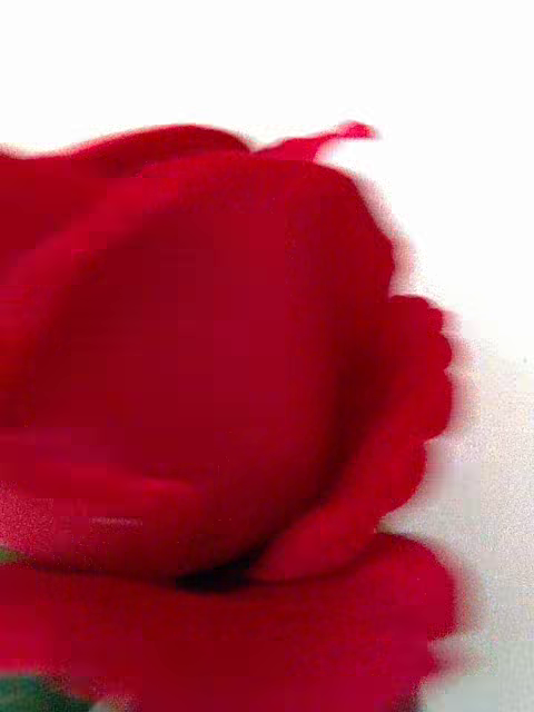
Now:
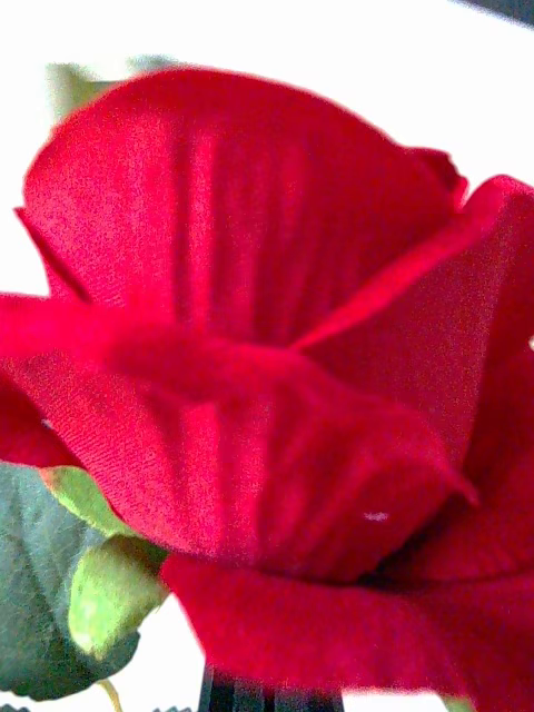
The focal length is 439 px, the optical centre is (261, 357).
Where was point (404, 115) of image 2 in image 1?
out of view
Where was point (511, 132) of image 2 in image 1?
out of view
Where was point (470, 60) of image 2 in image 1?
out of view
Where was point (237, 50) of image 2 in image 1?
out of view
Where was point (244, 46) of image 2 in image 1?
out of view
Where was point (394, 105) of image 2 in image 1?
out of view
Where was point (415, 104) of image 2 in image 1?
out of view
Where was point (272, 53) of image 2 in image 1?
out of view
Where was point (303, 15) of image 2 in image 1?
out of view
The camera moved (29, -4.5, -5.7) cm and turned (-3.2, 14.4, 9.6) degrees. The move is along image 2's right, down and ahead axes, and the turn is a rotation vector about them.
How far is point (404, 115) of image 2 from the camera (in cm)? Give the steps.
Same point in image 1: out of view, so can't triangulate
Depth by eye ≈ 25.0 cm
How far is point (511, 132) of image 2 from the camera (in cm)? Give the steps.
Same point in image 1: out of view, so can't triangulate
Depth by eye ≈ 27.0 cm
